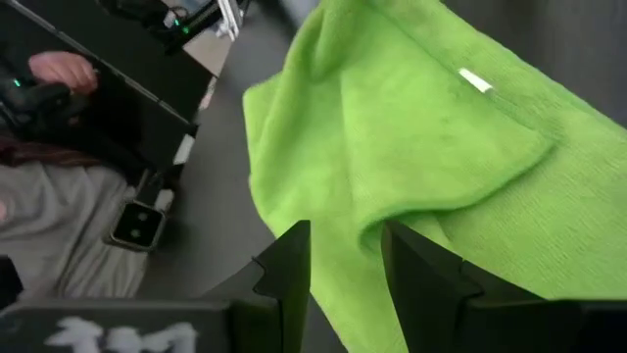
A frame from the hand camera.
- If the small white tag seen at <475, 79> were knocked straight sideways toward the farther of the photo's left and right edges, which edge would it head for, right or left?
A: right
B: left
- B
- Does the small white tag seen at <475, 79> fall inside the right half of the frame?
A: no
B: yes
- B
